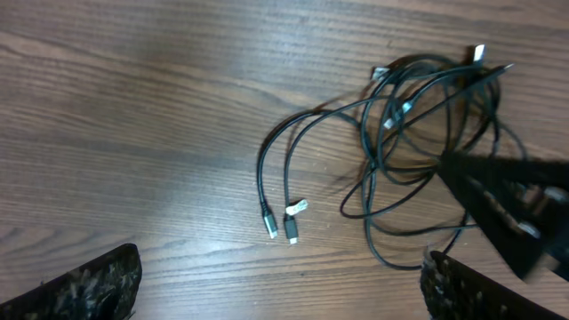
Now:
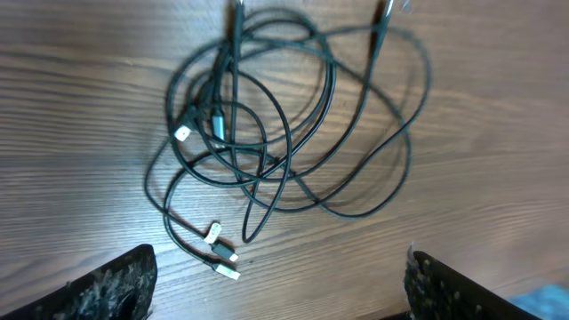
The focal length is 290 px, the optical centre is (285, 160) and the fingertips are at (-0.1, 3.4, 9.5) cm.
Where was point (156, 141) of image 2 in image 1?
[247, 151]
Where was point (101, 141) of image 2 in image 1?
[204, 144]
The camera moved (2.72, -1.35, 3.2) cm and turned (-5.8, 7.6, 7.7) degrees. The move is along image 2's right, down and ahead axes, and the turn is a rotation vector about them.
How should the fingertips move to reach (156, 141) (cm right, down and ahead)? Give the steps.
In image 1: (247, 151)
Lens distortion: small
Corrected for the turn = (247, 151) rotated by (5.8, -7.6, -7.7) degrees = (204, 129)
Shift in x = 204 − 156 = 48 px
Pixels from centre = 204 − 285 = -81 px
Depth = (focal length × move right − pixels from centre × move ahead) / shift = (290 × 2.72 − (-81) × 3.2) / 48 = (788.8 − (-259.2)) / 48 = 1048 / 48 = 21.8 cm
Right of the camera = (x − centre x) × depth / focal length = (156 − 285) × 21.8 / 290 = -9.7 cm
Down from the camera = (y − centre y) × depth / focal length = (141 − 160) × 21.8 / 290 = -1.4 cm
Offset = (right, down, depth) − fingertips = (-9.7, -1.4, 21.8) − (-0.1, 3.4, 9.5) = (-9.6, -4.8, 12.3) cm
Between the fingers? no
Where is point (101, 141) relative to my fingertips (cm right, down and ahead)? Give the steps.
In image 1: (204, 144)
Lens distortion: small
Corrected for the turn = (204, 144) rotated by (5.8, -7.6, -7.7) degrees = (156, 127)
Shift in x = 156 − 101 = 55 px
Pixels from centre = 156 − 285 = -129 px
Depth = (focal length × move right − pixels from centre × move ahead) / shift = (290 × 2.72 − (-129) × 3.2) / 55 = (788.8 − (-412.8)) / 55 = 1201.6 / 55 = 21.8 cm
Right of the camera ≈ -14.0 cm
Down from the camera ≈ -1.4 cm
Offset = (right, down, depth) − fingertips = (-14.0, -1.4, 21.8) − (-0.1, 3.4, 9.5) = (-13.9, -4.8, 12.3) cm
Between the fingers? no
